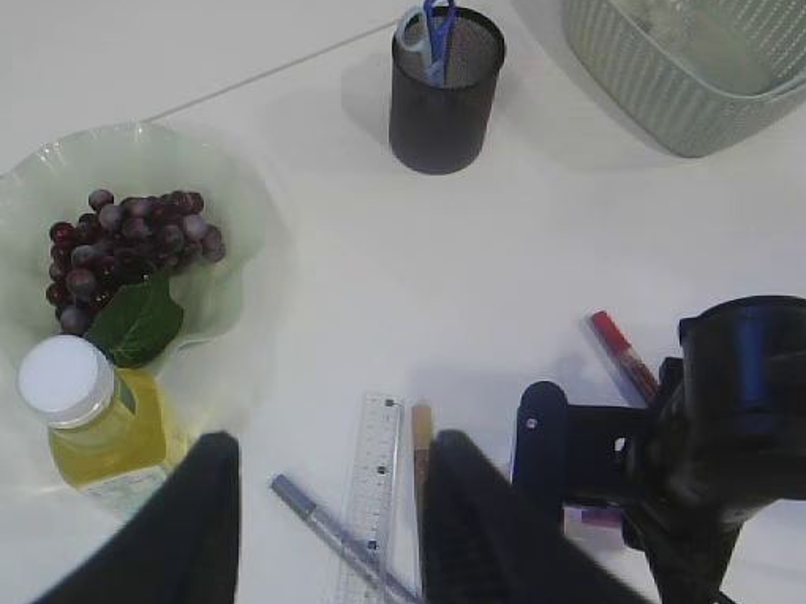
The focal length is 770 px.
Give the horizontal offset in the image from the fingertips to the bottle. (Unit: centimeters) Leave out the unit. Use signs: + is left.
11.0
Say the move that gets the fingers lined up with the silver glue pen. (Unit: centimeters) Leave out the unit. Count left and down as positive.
(-1.4, 26.8)
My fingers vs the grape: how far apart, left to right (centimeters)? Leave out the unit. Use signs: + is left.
13.6
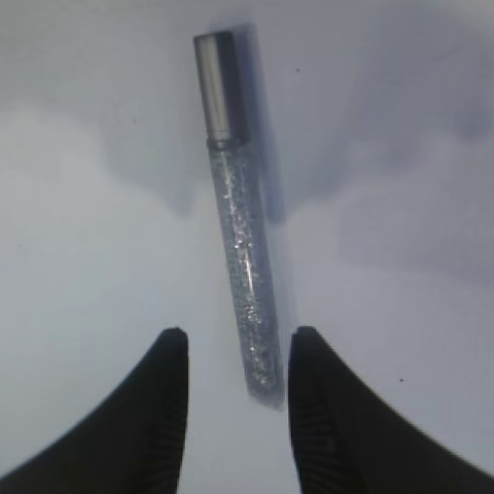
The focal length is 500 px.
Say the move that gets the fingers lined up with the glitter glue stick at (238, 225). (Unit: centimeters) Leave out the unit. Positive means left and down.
(-0.1, -1.5)
